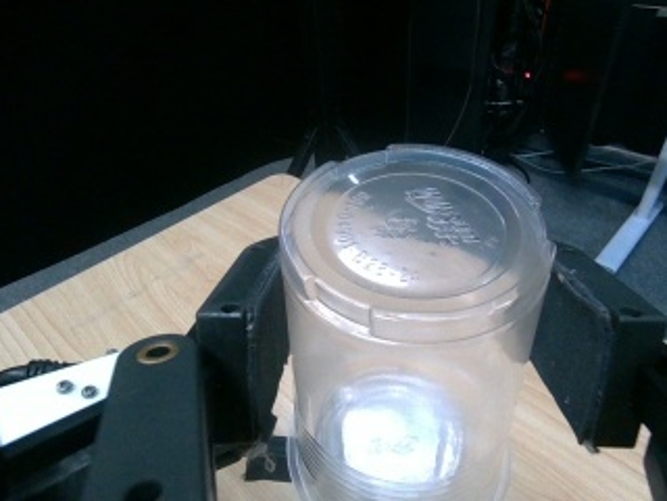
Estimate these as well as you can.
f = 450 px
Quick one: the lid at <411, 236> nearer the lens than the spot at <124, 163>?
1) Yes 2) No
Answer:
1
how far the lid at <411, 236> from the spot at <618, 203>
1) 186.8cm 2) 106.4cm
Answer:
1
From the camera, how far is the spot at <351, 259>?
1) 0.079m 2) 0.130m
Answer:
1
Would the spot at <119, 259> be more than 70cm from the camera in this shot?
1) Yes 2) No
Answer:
2
